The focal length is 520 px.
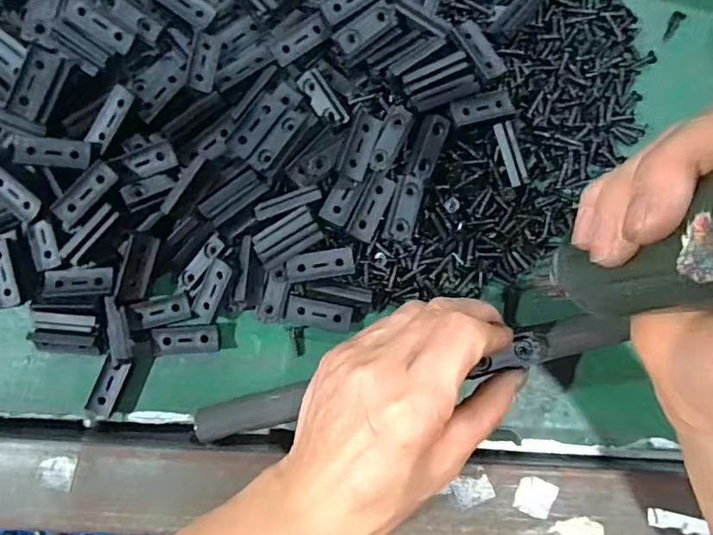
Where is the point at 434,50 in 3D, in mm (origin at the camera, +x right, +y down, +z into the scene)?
(41, -115, 274)

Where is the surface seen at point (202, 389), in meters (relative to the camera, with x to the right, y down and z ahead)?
(-0.085, 0.067, 0.285)

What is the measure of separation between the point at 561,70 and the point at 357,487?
244 mm

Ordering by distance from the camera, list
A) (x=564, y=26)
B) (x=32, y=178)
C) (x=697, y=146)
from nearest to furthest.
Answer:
(x=697, y=146), (x=32, y=178), (x=564, y=26)

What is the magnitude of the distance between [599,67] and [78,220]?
292 millimetres

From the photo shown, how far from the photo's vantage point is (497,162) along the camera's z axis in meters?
0.283

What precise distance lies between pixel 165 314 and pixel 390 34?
0.631 feet

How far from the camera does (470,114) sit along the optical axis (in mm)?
273

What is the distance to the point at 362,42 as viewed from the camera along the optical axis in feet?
0.891

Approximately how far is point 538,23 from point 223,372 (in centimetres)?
26.2

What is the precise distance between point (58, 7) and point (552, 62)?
10.51 inches

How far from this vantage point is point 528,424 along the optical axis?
280 millimetres

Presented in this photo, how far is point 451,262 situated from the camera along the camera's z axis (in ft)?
0.914

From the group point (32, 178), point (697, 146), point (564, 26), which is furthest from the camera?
point (564, 26)

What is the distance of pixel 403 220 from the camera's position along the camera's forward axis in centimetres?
26.5

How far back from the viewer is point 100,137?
0.874 ft

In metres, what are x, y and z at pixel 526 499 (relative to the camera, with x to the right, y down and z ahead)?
(0.089, 0.121, 0.271)

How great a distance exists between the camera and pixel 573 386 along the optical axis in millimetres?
283

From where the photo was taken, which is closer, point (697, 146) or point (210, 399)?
point (697, 146)

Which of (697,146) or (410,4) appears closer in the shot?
(697,146)

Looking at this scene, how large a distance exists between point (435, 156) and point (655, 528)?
0.224m

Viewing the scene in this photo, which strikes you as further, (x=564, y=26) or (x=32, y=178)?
(x=564, y=26)

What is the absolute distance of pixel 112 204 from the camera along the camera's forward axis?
25.9cm
